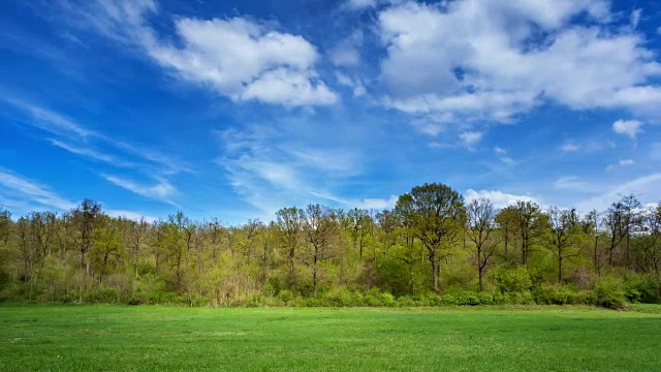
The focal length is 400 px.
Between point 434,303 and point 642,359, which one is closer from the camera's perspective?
point 642,359

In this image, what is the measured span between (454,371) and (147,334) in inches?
904

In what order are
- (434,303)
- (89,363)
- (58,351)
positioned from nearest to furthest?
(89,363) → (58,351) → (434,303)

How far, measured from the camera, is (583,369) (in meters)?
17.0

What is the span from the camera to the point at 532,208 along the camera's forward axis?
7600 centimetres

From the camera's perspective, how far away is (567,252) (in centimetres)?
7544

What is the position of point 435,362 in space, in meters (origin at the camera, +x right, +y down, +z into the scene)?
(4.79, 8.04, 18.48)

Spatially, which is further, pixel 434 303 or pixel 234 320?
pixel 434 303

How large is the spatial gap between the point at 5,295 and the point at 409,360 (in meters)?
86.4

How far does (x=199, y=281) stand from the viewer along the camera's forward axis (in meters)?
72.9

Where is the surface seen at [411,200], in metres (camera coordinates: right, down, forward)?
(14.88, 2.75, 74.31)

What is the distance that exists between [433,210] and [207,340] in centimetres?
5352

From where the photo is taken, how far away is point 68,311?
5491 cm

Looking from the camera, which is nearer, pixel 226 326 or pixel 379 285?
pixel 226 326

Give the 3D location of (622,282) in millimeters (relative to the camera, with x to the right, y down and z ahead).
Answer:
(47789, 15817, 66312)

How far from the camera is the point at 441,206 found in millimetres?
71875

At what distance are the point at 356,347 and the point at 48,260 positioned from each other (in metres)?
79.7

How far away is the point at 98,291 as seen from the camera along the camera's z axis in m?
74.1

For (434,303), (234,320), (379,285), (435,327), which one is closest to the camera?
(435,327)

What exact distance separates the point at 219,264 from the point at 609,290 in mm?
65484

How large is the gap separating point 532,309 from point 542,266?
67.8 feet

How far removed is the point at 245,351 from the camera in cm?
2144

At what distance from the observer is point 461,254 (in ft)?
254
